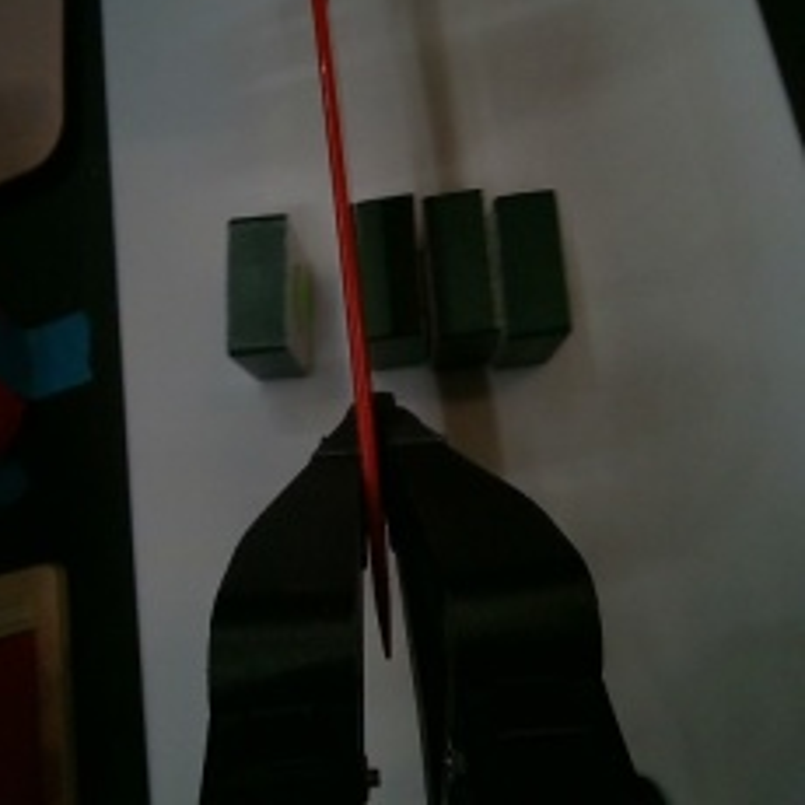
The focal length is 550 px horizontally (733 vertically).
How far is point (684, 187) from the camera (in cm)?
19.5
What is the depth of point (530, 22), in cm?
21.2
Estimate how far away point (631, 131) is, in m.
0.200
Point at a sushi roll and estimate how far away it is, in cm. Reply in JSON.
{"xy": [435, 285], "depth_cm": 16.7}
